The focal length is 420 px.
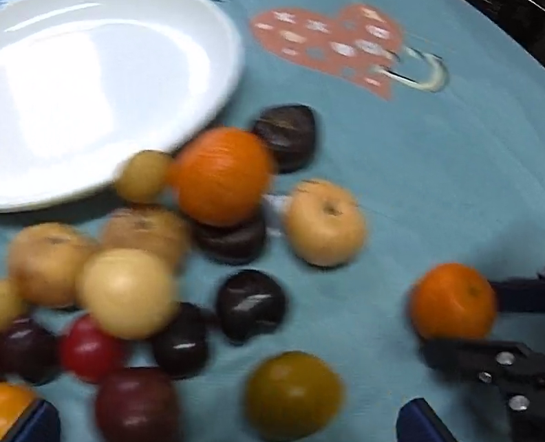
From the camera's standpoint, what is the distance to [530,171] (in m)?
0.300

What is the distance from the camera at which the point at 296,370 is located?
0.527ft

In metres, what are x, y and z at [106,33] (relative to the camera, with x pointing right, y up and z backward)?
(-0.132, 0.162, -0.310)

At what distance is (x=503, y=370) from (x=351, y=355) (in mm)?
77

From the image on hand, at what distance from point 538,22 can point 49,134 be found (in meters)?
1.108

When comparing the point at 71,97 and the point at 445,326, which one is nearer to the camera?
the point at 445,326

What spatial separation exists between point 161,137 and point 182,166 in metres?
0.077

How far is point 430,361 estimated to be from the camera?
0.192 m

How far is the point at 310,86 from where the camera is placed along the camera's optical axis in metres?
0.307

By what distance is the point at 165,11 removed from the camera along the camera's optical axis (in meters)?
0.315

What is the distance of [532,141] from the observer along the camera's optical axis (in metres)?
0.323

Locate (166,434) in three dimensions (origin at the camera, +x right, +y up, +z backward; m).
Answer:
(-0.040, -0.081, -0.142)

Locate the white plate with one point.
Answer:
(66,97)

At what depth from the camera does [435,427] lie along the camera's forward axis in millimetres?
89

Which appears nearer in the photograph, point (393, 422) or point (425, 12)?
point (393, 422)

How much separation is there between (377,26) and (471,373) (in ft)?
1.087

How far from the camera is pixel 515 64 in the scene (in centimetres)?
39.3

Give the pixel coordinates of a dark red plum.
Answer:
(136, 413)

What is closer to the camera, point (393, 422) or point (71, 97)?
point (393, 422)
